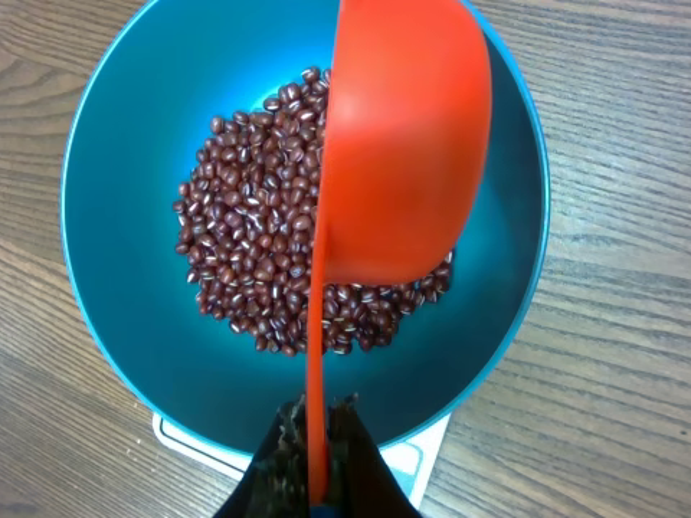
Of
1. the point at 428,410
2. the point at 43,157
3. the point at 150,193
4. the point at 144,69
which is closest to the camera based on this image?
the point at 428,410

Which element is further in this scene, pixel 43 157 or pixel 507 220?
pixel 43 157

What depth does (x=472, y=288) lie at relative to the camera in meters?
0.178

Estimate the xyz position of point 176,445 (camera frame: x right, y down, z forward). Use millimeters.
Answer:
(-96, 106, 261)

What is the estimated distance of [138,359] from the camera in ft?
0.562

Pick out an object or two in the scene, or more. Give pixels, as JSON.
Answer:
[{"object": "scoop", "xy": [409, 144]}]

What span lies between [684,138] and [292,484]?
23.0 cm

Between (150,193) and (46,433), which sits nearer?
(150,193)

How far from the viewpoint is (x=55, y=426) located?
0.301m

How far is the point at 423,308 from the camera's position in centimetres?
19.4

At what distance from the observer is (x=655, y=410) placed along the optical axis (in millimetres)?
216

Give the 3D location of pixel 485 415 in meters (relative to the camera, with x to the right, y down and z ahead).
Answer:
(0.069, 0.077, 0.234)

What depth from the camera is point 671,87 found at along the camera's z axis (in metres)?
0.210

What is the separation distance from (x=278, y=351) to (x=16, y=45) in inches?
10.95

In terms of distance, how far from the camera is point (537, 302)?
226mm

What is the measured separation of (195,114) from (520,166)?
13.8 centimetres

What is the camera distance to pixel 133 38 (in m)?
0.159

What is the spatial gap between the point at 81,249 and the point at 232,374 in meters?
0.076
